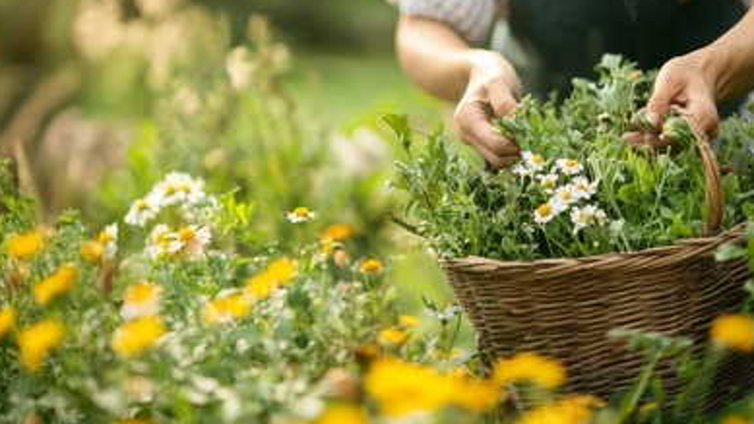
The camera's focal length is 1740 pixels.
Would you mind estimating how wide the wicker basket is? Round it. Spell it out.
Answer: Twenty-seven centimetres
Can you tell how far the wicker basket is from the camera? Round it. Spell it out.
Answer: One hundred sixty-two centimetres
